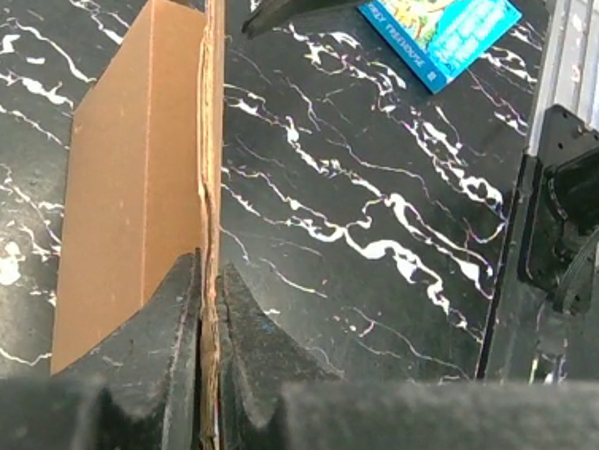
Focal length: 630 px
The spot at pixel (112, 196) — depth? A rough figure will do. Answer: about 0.28 m
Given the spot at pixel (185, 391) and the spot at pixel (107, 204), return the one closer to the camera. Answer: the spot at pixel (185, 391)
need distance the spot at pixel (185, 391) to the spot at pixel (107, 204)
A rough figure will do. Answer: about 0.22 m
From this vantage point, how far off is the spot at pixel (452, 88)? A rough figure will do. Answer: about 0.57 m
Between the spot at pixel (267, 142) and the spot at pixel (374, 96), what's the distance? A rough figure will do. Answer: about 0.12 m
